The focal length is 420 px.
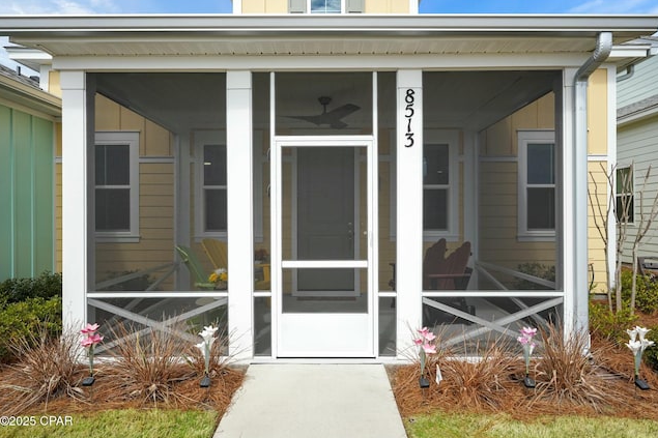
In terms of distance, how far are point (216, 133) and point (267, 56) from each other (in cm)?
103

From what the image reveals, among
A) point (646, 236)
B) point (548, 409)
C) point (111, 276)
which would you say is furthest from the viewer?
point (646, 236)

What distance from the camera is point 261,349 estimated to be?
13.0 ft

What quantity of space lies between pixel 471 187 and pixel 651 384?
2.54m

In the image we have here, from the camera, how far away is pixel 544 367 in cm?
333

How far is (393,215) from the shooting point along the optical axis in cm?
391

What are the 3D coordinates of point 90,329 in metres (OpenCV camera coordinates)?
(-1.89, 0.88, 3.31)

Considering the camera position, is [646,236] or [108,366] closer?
[108,366]

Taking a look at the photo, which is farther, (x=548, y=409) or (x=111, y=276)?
(x=111, y=276)

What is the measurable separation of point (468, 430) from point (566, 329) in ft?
5.35

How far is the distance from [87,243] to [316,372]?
242 centimetres

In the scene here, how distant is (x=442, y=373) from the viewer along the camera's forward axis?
3377 millimetres

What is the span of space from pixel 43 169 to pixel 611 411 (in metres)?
7.27

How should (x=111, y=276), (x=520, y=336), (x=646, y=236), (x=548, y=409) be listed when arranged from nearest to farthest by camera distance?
(x=548, y=409), (x=520, y=336), (x=111, y=276), (x=646, y=236)

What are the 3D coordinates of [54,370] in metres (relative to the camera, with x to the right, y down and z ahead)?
(-2.13, 1.18, 3.24)

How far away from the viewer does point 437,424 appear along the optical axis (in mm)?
2876

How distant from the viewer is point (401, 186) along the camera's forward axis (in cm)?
385

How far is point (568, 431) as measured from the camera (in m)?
2.76

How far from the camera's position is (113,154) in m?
4.52

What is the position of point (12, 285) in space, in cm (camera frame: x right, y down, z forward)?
(-394, 83, 519)

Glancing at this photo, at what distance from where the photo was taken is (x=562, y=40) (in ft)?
11.7

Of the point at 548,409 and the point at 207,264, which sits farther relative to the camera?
the point at 207,264

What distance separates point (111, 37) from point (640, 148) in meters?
9.76
